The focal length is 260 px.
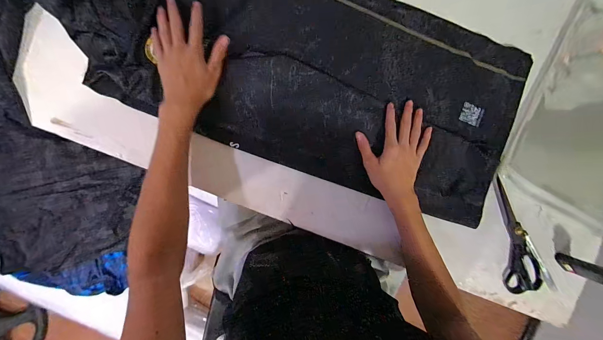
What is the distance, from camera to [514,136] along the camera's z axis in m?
0.481

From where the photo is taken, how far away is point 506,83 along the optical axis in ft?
1.636

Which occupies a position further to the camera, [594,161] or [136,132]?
[594,161]

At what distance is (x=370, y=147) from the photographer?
0.463 metres

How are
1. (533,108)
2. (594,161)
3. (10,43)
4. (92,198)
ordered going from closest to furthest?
(10,43)
(533,108)
(594,161)
(92,198)

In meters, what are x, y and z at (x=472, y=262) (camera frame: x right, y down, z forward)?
(0.333, 0.180, 0.507)

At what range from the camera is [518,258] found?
50.0cm

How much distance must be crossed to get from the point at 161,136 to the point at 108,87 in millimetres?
136

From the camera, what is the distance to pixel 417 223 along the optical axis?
440mm

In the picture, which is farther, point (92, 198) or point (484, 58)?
point (92, 198)

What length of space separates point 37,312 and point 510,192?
6.285 feet

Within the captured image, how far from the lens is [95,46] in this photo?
41.8cm

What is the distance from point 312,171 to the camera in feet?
1.560

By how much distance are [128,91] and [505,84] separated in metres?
0.675

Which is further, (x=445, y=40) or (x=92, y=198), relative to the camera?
(x=92, y=198)

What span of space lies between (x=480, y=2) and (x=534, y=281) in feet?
2.039

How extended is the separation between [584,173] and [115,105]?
1.010m

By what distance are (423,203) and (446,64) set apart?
26.4cm

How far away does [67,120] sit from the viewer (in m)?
0.431

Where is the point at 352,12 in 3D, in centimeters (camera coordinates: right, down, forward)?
(9.2, -28.2, 46.6)

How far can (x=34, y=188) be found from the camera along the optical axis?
94.5 centimetres

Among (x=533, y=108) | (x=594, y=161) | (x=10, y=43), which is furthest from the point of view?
(x=594, y=161)

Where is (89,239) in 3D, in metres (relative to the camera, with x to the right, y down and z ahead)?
(-0.821, 0.268, 1.004)
